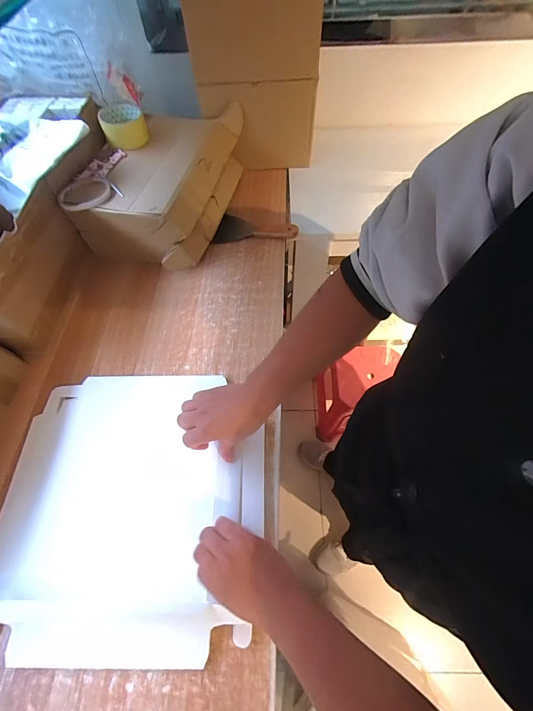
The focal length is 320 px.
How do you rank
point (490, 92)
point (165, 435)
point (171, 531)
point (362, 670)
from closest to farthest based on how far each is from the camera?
point (362, 670) → point (171, 531) → point (165, 435) → point (490, 92)

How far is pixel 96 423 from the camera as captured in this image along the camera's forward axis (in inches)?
19.54

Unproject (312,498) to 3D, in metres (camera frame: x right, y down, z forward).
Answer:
(0.170, 0.528, 1.189)

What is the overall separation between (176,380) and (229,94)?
0.603 meters

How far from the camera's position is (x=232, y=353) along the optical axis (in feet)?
1.827

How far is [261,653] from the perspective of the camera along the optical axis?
1.230ft

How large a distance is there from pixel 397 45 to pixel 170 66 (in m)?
0.534

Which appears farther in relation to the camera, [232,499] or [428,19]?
[428,19]

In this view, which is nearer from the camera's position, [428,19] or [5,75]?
[5,75]

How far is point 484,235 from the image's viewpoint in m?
0.220

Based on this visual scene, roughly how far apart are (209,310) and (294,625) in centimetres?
47.2

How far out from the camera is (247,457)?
462mm

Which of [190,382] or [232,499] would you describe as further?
[190,382]

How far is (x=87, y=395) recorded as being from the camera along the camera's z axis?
19.97 inches

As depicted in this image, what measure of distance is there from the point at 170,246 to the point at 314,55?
0.616 meters

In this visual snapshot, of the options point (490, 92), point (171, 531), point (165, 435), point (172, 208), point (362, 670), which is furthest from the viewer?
point (490, 92)

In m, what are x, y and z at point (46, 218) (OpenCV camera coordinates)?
(-0.376, -0.235, 0.552)

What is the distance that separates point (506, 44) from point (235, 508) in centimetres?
118.3

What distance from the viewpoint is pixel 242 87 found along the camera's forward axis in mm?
633

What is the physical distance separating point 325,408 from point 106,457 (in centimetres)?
84.9

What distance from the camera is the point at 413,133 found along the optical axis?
915 mm

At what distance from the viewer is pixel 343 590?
1025 millimetres

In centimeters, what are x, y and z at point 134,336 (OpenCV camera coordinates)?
(-23.5, -3.4, 57.2)
